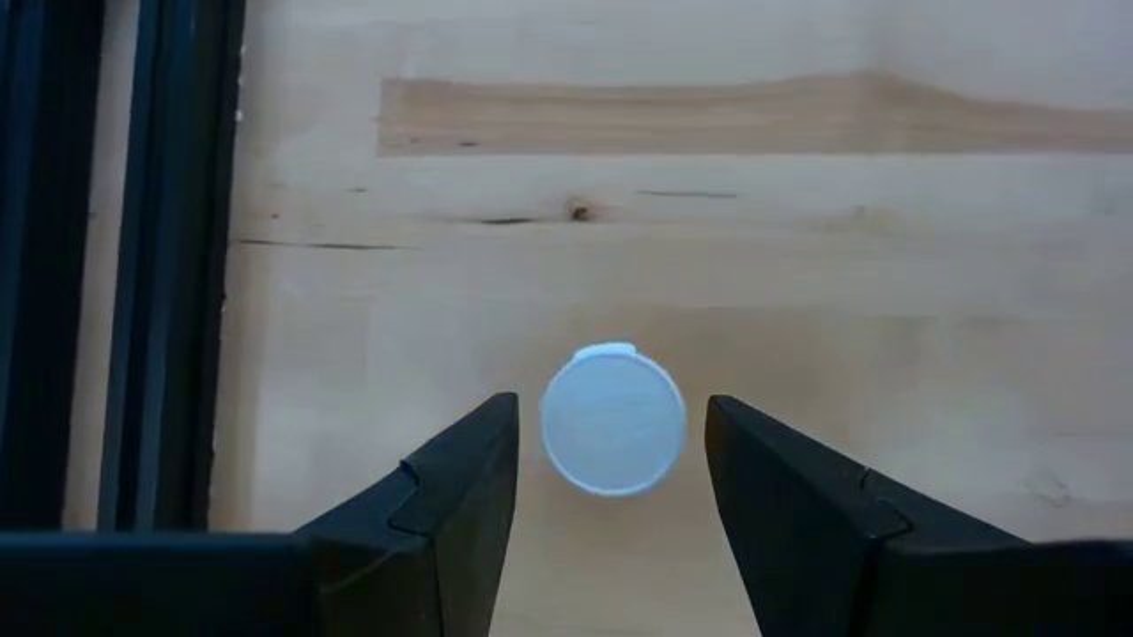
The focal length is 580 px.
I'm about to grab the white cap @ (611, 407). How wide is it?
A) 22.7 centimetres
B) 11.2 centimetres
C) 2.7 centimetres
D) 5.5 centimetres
C
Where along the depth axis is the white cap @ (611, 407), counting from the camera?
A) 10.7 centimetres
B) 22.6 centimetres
A
